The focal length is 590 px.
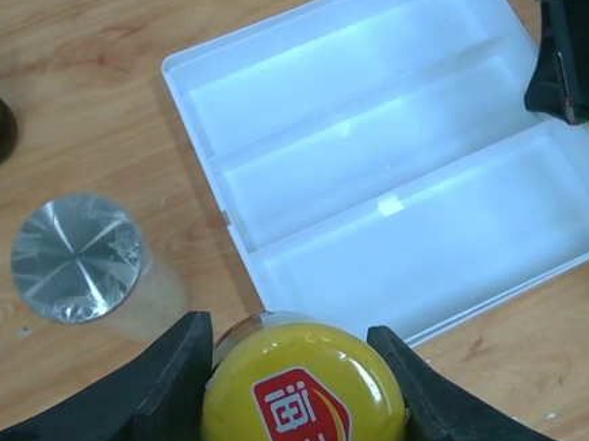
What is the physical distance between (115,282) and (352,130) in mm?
255

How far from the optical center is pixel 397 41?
505 millimetres

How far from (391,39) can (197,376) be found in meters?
0.441

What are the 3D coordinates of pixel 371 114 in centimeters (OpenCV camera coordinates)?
(6.3, -8.6, 48.6)

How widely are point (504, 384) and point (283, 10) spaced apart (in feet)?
1.172

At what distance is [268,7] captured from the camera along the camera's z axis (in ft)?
1.701

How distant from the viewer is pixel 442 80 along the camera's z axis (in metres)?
0.494

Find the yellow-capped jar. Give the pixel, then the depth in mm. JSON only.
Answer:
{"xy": [303, 425], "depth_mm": 91}

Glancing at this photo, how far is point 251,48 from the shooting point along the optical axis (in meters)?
0.490

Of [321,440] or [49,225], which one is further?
[49,225]

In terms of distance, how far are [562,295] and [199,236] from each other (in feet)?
0.930

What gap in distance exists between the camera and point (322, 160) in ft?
1.558

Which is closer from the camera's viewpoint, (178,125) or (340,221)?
(340,221)

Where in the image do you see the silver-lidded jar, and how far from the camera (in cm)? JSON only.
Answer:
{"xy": [76, 257], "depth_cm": 29.8}

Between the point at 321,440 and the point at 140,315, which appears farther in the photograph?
the point at 140,315

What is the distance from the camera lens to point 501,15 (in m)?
0.493

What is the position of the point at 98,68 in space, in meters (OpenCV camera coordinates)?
(-0.167, -0.129, 0.504)

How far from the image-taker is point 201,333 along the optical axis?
0.422 ft

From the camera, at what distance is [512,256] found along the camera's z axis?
0.449 m
